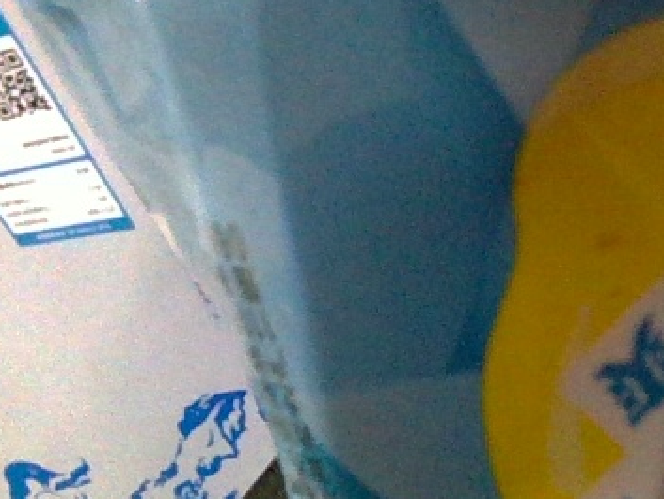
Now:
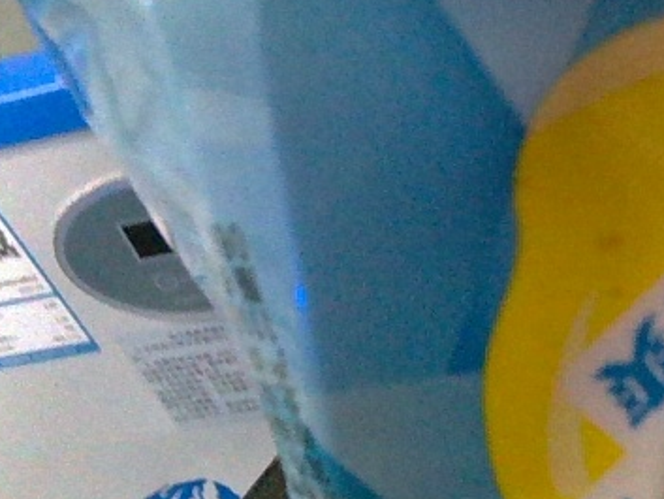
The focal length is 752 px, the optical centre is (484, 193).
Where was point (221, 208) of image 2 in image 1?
moved
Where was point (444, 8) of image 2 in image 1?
moved
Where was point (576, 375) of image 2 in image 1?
moved
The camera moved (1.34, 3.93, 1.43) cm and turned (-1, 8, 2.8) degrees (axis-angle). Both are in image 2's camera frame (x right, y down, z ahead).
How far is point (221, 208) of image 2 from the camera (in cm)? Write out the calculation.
In image 1: it moved, so can't triangulate
Estimated depth ≈ 5.3 cm
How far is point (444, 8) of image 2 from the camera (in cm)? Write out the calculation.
In image 1: it moved, so can't triangulate
Estimated depth ≈ 4.9 cm
